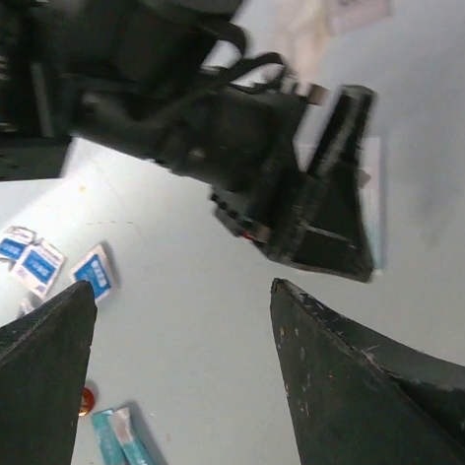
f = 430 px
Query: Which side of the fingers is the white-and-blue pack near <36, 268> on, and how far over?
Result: About 6.0 in left, I think.
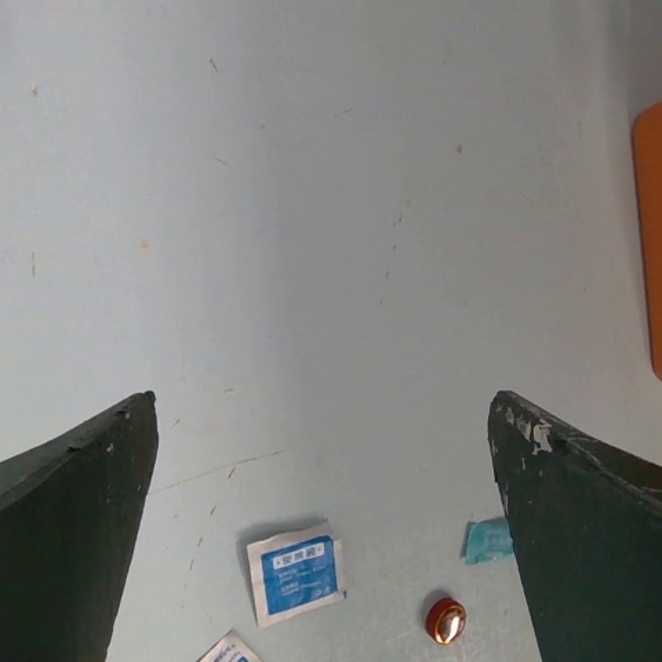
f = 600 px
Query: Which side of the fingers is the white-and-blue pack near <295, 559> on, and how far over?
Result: About 0.6 in left, I think.
